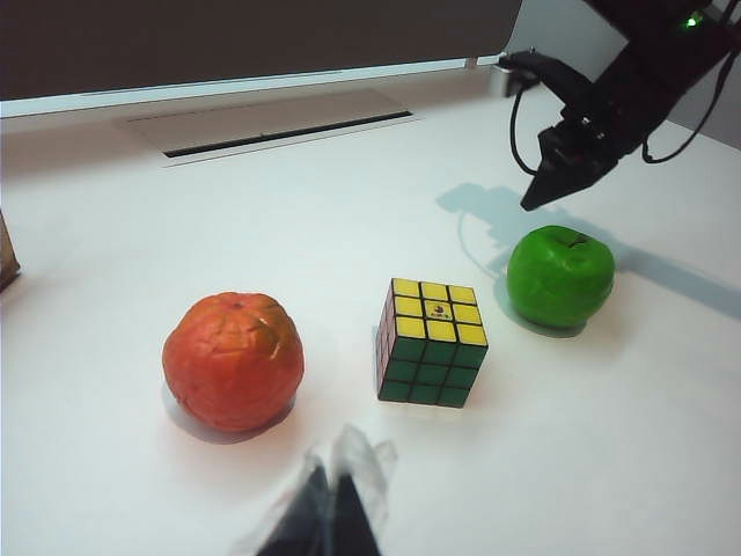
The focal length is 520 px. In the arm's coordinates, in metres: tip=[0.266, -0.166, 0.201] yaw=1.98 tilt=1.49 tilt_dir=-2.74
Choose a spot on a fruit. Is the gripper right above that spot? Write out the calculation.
Fruit: pixel (234, 363)
Where the gripper would land: below the picture
Error right in the picture ≈ -0.053 m
Error up in the picture ≈ 0.135 m
Picture right, in the arm's axes = (cos(yaw), sin(yaw)) = (cos(1.98), sin(1.98)) = (-0.398, 0.917)
Picture up, in the arm's axes = (-sin(yaw), cos(yaw)) = (-0.917, -0.398)
Move = error right × picture right + error up × picture up = -0.053 × (-0.398, 0.917) + 0.135 × (-0.917, -0.398) = (-0.103, -0.102) m
New position = tip + move = (0.266, -0.166) + (-0.103, -0.102) = (0.163, -0.268) m
Length of the move = √((-0.103)² + (-0.102)²) = 0.145 m
Lined up (within 0.02 m)? 0.145 ≥ 0.02, so no
